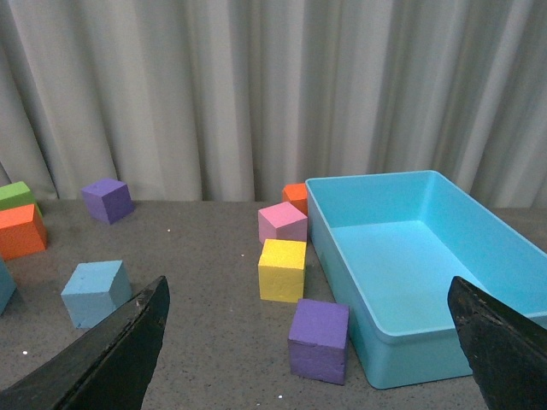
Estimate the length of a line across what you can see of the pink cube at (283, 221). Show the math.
Physical size ~ 7.9 cm
Edges: (258, 223), (307, 221)
Apparent size = sqrt((307 - 258)**2 + (223 - 221)**2) = 49 px
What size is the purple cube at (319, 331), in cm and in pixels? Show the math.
Physical size ~ 8.0 cm
Edges: (314, 378), (323, 302)
Apparent size = sqrt((323 - 314)**2 + (378 - 302)**2) = 77 px
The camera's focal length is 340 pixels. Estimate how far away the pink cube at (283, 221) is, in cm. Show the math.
Depth = focal length * physical size / apparent size = 340 * 7.9 / 49 = 54.8 cm
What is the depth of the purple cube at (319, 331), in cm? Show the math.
Depth = focal length * physical size / apparent size = 340 * 8.0 / 77 = 35.3 cm
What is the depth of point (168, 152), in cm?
65.8
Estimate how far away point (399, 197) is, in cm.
61.1
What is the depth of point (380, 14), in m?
0.539
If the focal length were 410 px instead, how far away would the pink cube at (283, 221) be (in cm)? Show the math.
Depth = focal length * physical size / apparent size = 410 * 7.9 / 49 = 66.1 cm
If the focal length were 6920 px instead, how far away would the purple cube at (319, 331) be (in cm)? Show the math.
Depth = focal length * physical size / apparent size = 6920 * 8.0 / 77 = 719.0 cm
